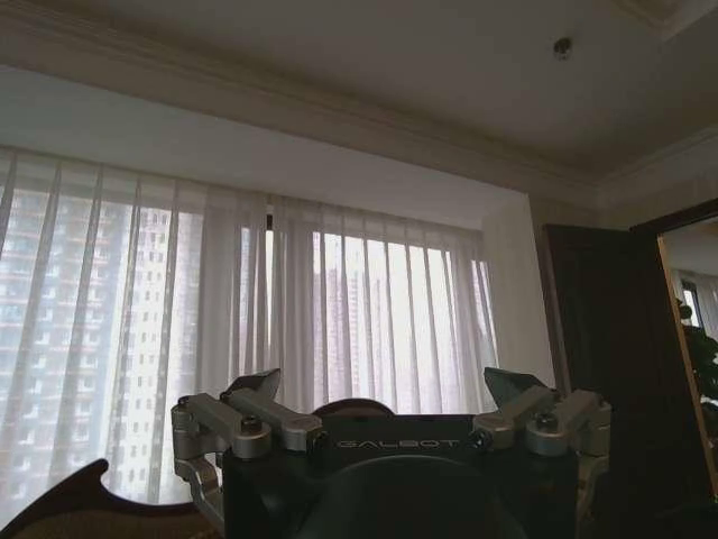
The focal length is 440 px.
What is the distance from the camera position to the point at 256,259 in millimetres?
2700

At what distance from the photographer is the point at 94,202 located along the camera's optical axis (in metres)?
2.33

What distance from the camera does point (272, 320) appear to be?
2.66 m

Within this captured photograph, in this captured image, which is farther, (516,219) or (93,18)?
(516,219)

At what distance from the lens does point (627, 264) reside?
2580 millimetres

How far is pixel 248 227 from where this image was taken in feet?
8.96

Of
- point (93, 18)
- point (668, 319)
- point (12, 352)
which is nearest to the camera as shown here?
point (93, 18)

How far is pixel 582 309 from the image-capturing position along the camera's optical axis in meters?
2.41

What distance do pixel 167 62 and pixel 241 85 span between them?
296 mm

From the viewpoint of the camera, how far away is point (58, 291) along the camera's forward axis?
2151 millimetres

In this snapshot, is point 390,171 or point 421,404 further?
point 421,404

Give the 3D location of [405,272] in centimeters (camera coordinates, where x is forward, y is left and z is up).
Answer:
(321.6, -31.9, 1.5)

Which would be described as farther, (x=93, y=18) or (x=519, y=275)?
(x=519, y=275)

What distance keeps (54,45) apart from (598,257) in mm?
2734

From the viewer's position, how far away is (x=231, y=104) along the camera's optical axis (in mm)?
1858

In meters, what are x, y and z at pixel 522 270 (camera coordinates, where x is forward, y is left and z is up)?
(2.656, -0.965, 0.026)

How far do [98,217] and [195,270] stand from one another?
1.835 feet

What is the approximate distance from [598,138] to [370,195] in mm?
1340

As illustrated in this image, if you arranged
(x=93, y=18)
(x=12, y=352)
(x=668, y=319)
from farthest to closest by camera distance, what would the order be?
1. (x=668, y=319)
2. (x=12, y=352)
3. (x=93, y=18)

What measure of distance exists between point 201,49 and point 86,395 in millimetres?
1663

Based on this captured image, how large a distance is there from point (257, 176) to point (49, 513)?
67.64 inches

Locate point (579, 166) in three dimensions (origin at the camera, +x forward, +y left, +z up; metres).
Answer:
(2.844, -1.406, 0.694)

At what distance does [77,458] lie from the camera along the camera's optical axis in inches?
79.57
